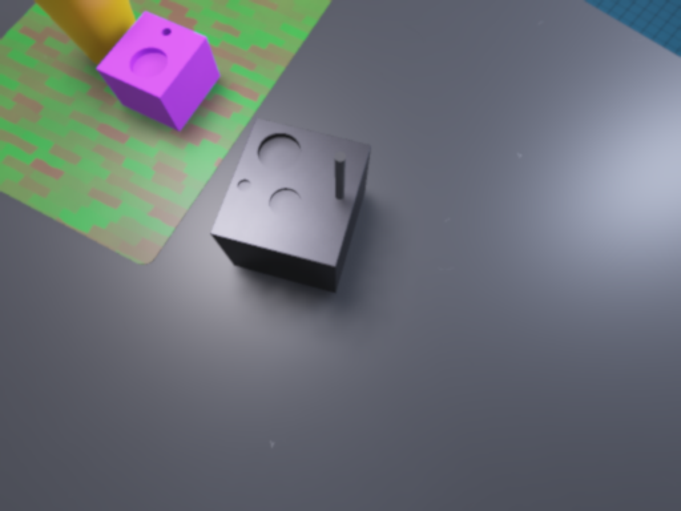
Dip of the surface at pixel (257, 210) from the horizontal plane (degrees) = 0 degrees
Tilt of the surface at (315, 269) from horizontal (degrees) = 90 degrees
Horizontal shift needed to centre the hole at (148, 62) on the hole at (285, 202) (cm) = 18 centimeters
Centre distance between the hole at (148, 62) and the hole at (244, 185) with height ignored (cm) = 16 centimeters
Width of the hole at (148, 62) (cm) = 3 centimeters
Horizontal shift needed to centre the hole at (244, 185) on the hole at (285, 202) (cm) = 3 centimeters
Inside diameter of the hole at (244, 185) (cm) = 1 centimeter
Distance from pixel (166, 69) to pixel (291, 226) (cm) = 19 centimeters
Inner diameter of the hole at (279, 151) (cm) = 3 centimeters
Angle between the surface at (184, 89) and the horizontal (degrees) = 90 degrees
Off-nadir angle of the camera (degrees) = 19 degrees
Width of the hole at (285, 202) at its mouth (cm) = 2 centimeters
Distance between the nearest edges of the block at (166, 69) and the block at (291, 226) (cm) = 9 centimeters
